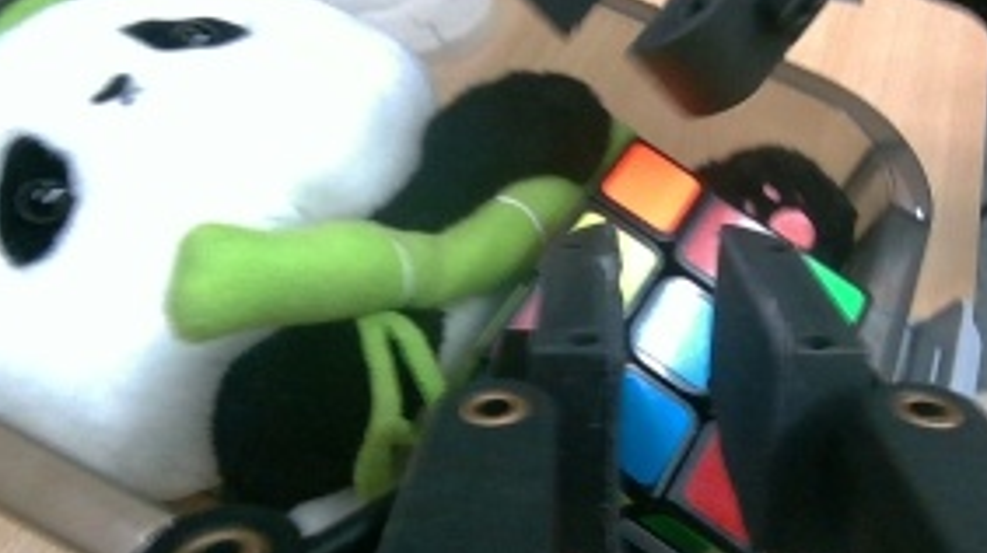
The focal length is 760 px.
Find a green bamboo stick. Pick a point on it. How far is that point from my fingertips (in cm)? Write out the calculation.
Where the fingertips would meet: at (662, 280), depth ≈ 11.2 cm
Green bamboo stick: at (362, 267), depth ≈ 14.1 cm
Ahead = object depth − fingertip depth = 14.1 − 11.2 = 2.9 cm
Right of the fingertips ≈ -5.3 cm
Down from the fingertips ≈ -0.2 cm
Straight-line distance = √(ahead² + right² + down²) = √(2.9² + (-5.3)² + (-0.2)²) = 6.0 cm
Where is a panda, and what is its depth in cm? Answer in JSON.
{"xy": [208, 131], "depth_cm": 15.9}
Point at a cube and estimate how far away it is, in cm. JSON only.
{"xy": [649, 187], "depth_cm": 14.1}
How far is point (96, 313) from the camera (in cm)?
15.0
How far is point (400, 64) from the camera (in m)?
0.20
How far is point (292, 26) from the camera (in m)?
0.19
